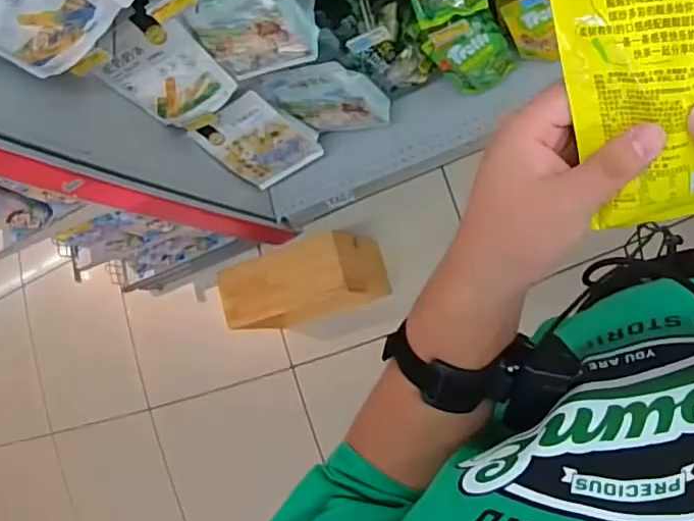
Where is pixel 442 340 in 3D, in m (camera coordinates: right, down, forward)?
(0.053, 0.046, 0.352)

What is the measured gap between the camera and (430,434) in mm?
389

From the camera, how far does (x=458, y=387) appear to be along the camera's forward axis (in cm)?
36.8

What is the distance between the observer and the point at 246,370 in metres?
1.822

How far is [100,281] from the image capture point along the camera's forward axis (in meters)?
2.052

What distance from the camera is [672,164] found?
273 mm

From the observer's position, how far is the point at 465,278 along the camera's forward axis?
32.5 centimetres

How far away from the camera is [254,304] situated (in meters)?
1.492

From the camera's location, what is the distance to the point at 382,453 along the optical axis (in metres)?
0.401

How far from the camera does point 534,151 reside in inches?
11.49
